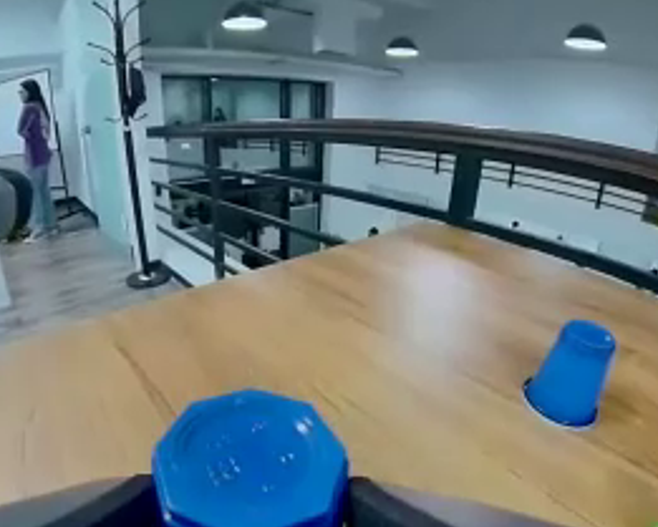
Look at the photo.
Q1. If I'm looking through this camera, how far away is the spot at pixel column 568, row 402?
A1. I'd estimate 30.6 cm.

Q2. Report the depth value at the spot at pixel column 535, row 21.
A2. It's about 456.8 cm away.

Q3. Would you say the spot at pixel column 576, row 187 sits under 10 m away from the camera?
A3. yes

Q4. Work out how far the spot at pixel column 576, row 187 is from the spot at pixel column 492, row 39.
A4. Around 236.2 cm.

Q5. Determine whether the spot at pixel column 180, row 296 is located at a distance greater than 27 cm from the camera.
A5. yes

